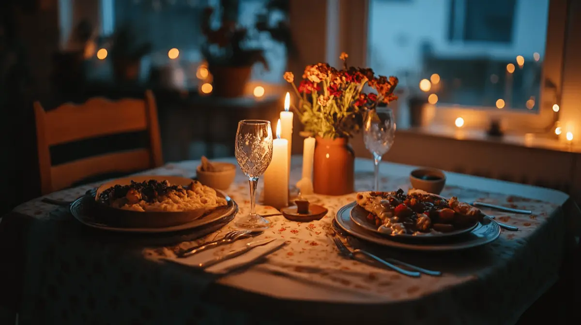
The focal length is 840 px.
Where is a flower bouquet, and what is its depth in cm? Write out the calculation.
Pixel: (337, 116)
Edge pixels: (326, 194), (345, 54)
Size in the image = √((345 - 326)² + (194 - 54)²) = 141 px
True size ≈ 28.3 cm
Distance from the camera = focal length · true size / size in the image = 840 · 28.3 / 141 = 168.6 cm
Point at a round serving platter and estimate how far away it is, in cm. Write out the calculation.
Pixel: (191, 222)
Edge pixels: (70, 211), (236, 211)
Size in the image = 236 - 70 = 166 px
True size ≈ 28.4 cm
Distance from the camera = focal length · true size / size in the image = 840 · 28.4 / 166 = 143.7 cm
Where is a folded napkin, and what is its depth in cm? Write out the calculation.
Pixel: (230, 261)
Edge pixels: (163, 258), (283, 244)
Size in the image = √((283 - 163)² + (258 - 244)²) = 121 px
True size ≈ 18.9 cm
Distance from the camera = focal length · true size / size in the image = 840 · 18.9 / 121 = 131.2 cm
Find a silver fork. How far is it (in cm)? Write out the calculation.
Pixel: (390, 259)
Edge pixels: (333, 229), (438, 275)
Size in the image = √((438 - 333)² + (275 - 229)²) = 115 px
True size ≈ 17.6 cm
Distance from the camera = focal length · true size / size in the image = 840 · 17.6 / 115 = 128.6 cm
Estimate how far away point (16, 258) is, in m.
1.501
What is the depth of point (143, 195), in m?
1.435
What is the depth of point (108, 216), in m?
1.405
